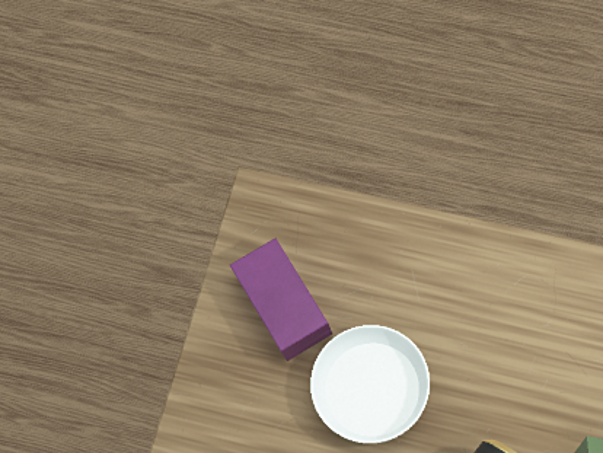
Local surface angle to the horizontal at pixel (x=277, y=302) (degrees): 0
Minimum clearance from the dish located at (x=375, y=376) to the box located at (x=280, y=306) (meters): 0.010
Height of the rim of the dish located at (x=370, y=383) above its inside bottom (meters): 0.023
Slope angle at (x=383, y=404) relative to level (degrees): 0
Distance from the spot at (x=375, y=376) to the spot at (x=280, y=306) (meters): 0.090
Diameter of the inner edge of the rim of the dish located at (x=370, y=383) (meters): 0.086
